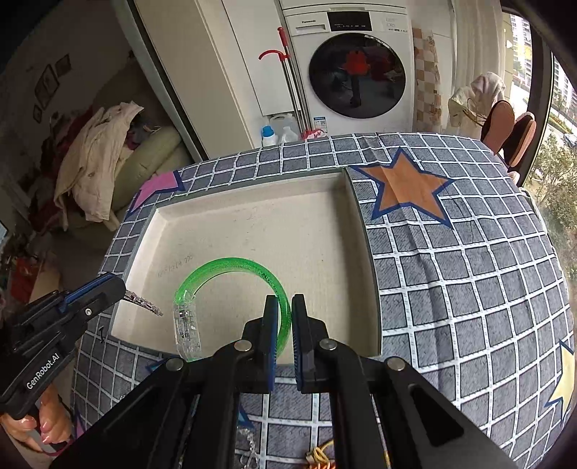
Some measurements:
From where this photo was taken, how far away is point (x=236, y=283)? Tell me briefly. 23.2 cm.
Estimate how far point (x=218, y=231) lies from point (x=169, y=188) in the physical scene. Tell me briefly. Around 21.0 cm, point to point.
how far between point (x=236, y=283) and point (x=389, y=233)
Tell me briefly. ~17.5 cm
